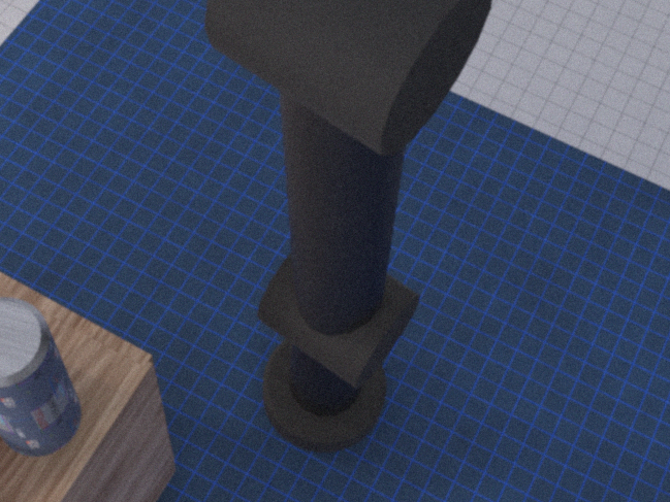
1. How far away does the can at (17, 375) sit from the point where this was shot, in inches? Tell me briefly.
Maybe 22.0 inches.
2. Out of the surface at (149, 85) and the surface at (377, 233), which one is the farther away? Tell me briefly.
The surface at (149, 85), by depth.
3. closest to cam between the surface at (305, 283) and the surface at (306, 407)? Tell me briefly.
The surface at (305, 283), by the look of it.
4. The surface at (607, 147) closer than the surface at (364, 430)?
Nope.
5. Where along the depth axis is the surface at (208, 62), counting from the camera, in inches? Tell me briefly.
About 45.0 inches.
6. Straight-line distance, the surface at (208, 62) to the can at (17, 375), in inches? Tell me briefly.
My estimate is 25.3 inches.
7. How far is the surface at (306, 407) to the surface at (377, 233), in inches? Tell me briefly.
I'd say 13.9 inches.
